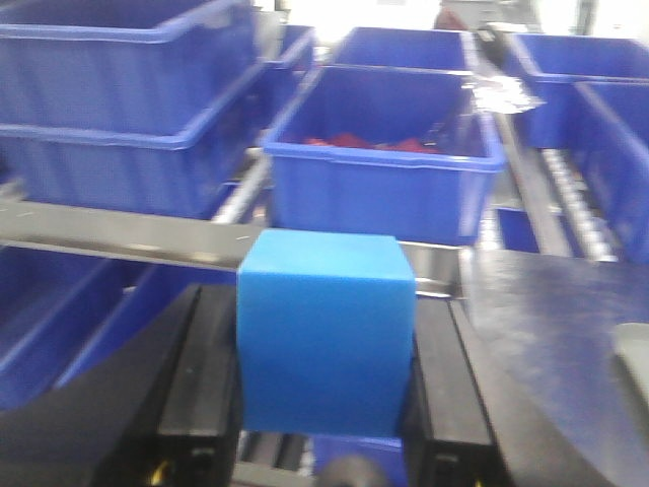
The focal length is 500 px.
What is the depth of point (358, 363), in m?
0.102
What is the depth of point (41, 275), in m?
1.225
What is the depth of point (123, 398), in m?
0.074
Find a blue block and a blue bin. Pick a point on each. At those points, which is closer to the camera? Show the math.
Blue block: pixel (326, 322), depth ~ 9.8 cm
Blue bin: pixel (404, 195), depth ~ 72.7 cm
Depths: 9.8 < 72.7
Closer: blue block
